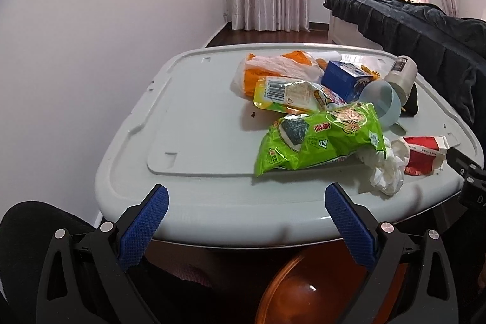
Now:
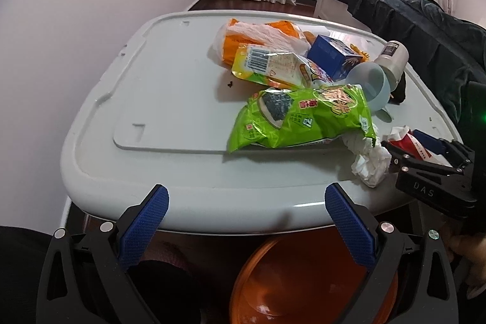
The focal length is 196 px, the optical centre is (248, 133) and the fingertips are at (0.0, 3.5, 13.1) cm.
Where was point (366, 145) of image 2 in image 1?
[380, 158]
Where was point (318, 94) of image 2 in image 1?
[330, 117]
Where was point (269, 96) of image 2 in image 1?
[287, 123]
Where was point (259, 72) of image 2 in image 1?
[278, 102]
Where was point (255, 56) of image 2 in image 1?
[273, 87]
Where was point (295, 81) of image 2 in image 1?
[311, 106]
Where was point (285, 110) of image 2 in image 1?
[302, 134]
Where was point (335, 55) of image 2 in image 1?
[346, 77]
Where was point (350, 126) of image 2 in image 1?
[361, 143]
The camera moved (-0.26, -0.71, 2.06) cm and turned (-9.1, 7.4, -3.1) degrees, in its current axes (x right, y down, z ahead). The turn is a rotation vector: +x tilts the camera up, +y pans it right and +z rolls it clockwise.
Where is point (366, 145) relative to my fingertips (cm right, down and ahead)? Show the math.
In image 1: (380, 158)
Lens distortion: too large to triangulate
Depth ≈ 14.6 cm
Right of the camera ≈ 10.1 cm
Down from the camera ≈ 1.0 cm
From the fingertips = (right, down, depth) - fingertips = (10.1, 1.0, 14.6) - (0.0, 3.5, 13.1) = (10.1, -2.5, 1.5) cm
Between the fingers? no
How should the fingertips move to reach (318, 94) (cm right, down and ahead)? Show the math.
In image 1: (330, 117)
Lens distortion: too large to triangulate
Depth ≈ 15.8 cm
Right of the camera ≈ 6.0 cm
Down from the camera ≈ -3.3 cm
From the fingertips = (right, down, depth) - fingertips = (6.0, -3.3, 15.8) - (0.0, 3.5, 13.1) = (6.0, -6.8, 2.7) cm
Between the fingers? no
